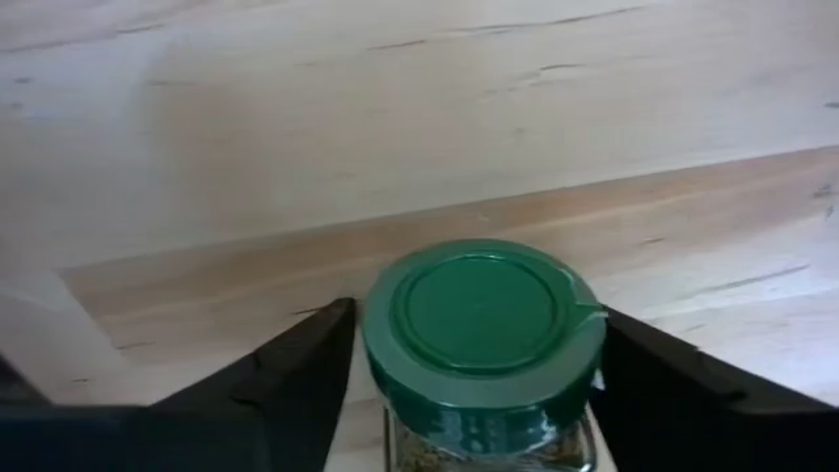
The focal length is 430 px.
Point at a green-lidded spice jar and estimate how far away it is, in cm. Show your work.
Location: (485, 316)
Opposite edges: (369, 356), (598, 354)
Size in pixels = √((598 - 369)² + (356 - 354)²) = 229 px
Actual size ≈ 3.9 cm
Depth = focal length × actual size / size in pixels = 430 × 3.9 / 229 = 7.3 cm
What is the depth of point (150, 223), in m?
0.092
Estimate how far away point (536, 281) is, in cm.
8.3
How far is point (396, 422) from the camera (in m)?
0.082
